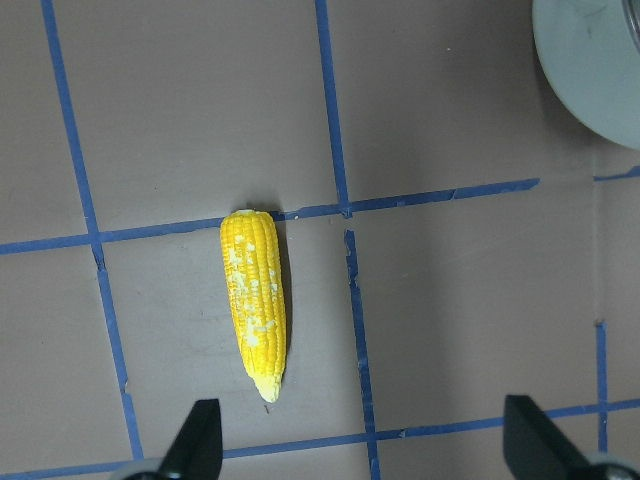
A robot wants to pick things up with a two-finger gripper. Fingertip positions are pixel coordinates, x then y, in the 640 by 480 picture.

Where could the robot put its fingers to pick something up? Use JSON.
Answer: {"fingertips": [[223, 310], [296, 303]]}

